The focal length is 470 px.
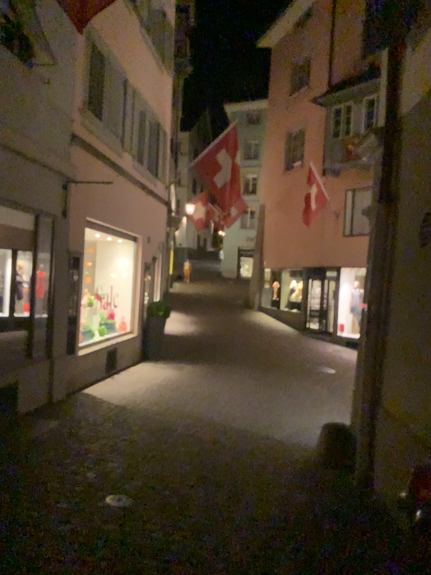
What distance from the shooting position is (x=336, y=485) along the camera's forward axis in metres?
4.12

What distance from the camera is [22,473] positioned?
381 centimetres

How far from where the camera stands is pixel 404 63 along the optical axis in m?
4.19

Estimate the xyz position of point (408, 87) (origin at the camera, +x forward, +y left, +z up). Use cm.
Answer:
(418, -172, 172)

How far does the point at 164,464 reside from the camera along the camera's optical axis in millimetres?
4430

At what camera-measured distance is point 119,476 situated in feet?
13.1

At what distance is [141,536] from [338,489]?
1829 mm

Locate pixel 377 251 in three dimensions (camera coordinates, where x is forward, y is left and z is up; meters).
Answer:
(4.42, -1.53, 0.28)

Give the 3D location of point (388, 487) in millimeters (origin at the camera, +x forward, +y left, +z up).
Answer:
(3551, -1312, -1556)

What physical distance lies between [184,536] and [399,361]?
2211 millimetres

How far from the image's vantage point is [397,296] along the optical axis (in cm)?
415

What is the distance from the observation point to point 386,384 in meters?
3.98

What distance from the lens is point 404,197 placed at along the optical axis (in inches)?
165

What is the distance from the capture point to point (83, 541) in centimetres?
289
